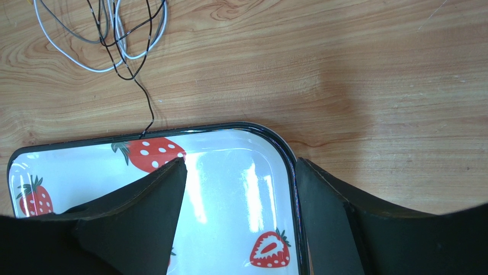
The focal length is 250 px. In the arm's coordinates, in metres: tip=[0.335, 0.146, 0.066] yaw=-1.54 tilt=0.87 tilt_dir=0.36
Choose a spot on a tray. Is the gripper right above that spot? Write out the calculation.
Tray: at (229, 127)
Where the gripper would land: (260, 155)
Gap right in the picture ≈ -0.020 m
Gap up in the picture ≈ 0.021 m
Picture right, in the arm's axes = (cos(yaw), sin(yaw)) = (cos(-1.54), sin(-1.54)) = (0.031, -1.000)
Picture up, in the arm's axes = (-sin(yaw), cos(yaw)) = (1.000, 0.031)
Move = gap right × picture right + gap up × picture up = -0.020 × (0.031, -1.000) + 0.021 × (1.000, 0.031) = (0.020, 0.021) m
New position = tip + move = (0.335, 0.146) + (0.020, 0.021) = (0.355, 0.167) m
Length of the move = √(0.020² + 0.021²) = 0.029 m
Lined up (within 0.02 m)? 0.029 ≥ 0.02, so no
